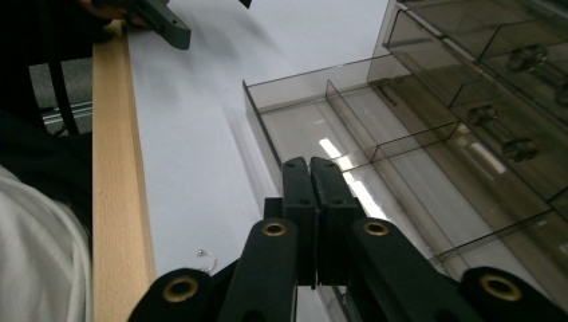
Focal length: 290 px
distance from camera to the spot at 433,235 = 16.7 centimeters.
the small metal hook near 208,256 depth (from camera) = 15.6 centimeters.
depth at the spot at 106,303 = 15.8 centimeters.
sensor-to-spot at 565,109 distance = 11.8 centimeters.
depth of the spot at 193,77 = 25.5 centimeters.
